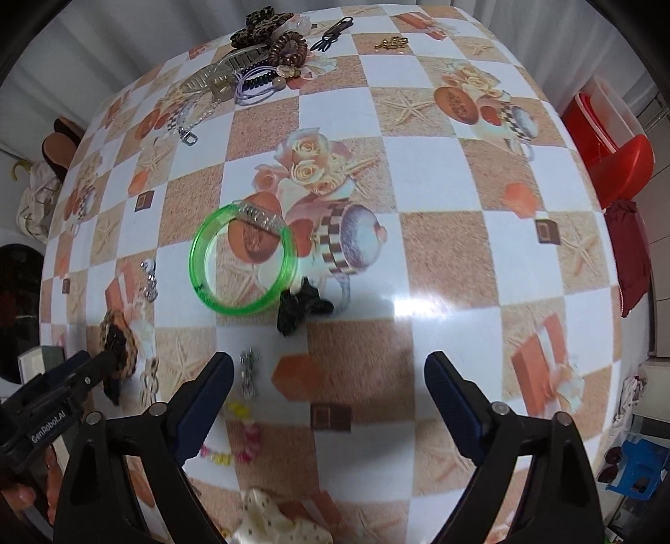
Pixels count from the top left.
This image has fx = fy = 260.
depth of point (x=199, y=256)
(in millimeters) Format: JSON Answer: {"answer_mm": 169}
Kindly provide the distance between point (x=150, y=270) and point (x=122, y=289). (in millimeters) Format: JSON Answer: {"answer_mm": 47}
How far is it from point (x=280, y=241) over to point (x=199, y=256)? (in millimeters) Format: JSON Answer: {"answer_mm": 62}
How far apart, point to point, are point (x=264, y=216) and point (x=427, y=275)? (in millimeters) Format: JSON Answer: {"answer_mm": 113}
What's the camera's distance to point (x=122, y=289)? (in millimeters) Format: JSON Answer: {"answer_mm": 182}
